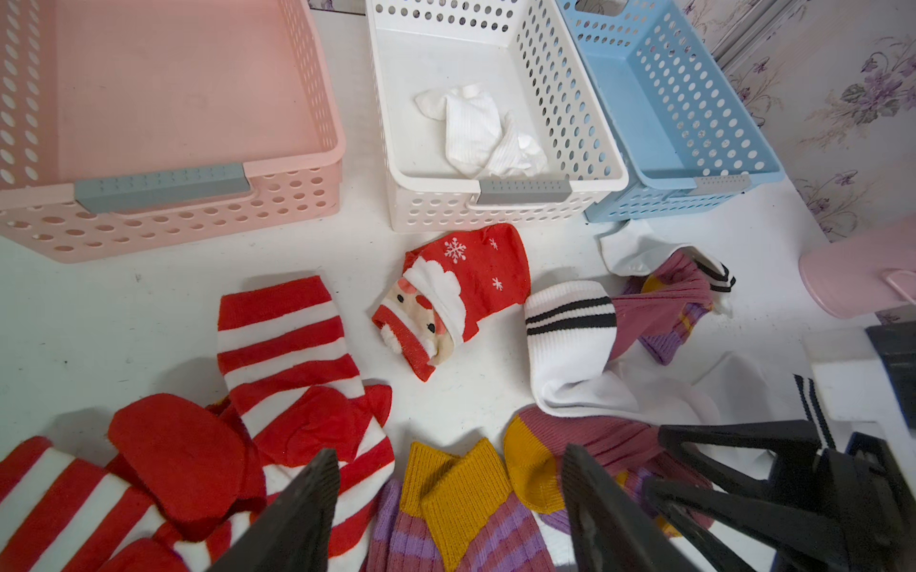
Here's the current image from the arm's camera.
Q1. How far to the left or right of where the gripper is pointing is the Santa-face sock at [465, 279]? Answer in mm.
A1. right: 12

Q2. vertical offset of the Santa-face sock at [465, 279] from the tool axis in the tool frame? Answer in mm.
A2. down: 39

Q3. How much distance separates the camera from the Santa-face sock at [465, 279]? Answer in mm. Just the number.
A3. 287

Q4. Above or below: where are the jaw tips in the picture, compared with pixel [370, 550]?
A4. above

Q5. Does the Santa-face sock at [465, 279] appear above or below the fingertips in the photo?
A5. above

